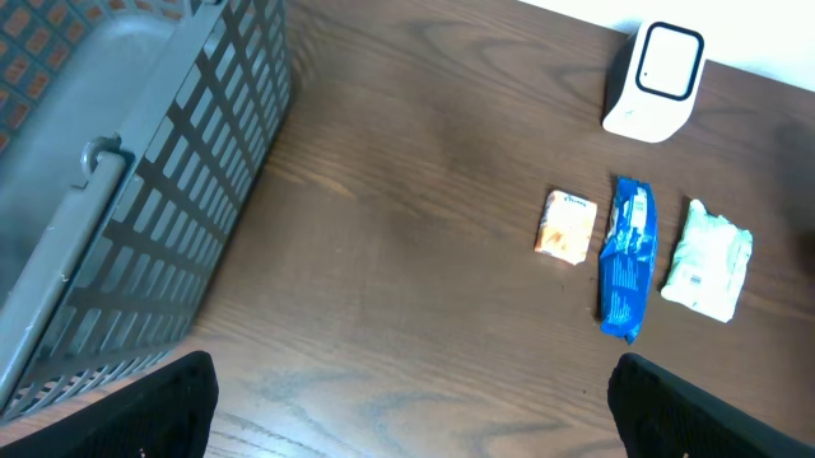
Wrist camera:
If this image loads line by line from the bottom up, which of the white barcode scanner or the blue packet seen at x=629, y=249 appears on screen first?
the blue packet
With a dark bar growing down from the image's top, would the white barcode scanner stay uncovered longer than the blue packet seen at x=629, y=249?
no
